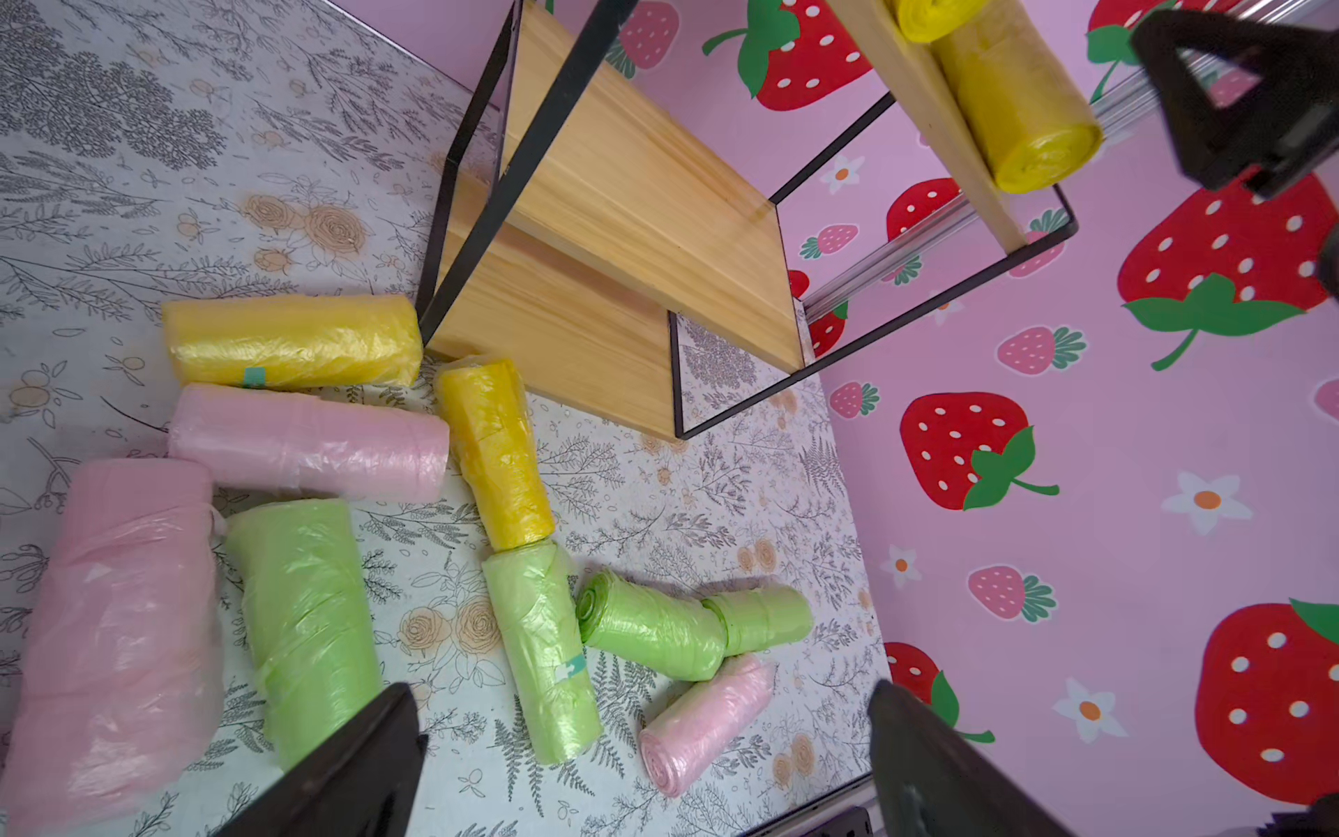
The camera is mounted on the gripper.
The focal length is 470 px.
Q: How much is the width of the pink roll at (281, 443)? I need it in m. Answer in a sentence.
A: The pink roll at (281, 443) measures 0.057 meters across.
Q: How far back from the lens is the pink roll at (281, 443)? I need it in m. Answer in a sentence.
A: The distance from the camera to the pink roll at (281, 443) is 0.269 meters.
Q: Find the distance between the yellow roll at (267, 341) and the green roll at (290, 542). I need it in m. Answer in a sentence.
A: The segment joining the yellow roll at (267, 341) and the green roll at (290, 542) has a length of 0.115 meters.
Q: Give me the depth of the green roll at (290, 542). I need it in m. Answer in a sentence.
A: The green roll at (290, 542) has a depth from the camera of 0.258 meters.
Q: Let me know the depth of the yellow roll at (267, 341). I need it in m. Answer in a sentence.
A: From the viewpoint of this photo, the yellow roll at (267, 341) is 0.281 meters away.
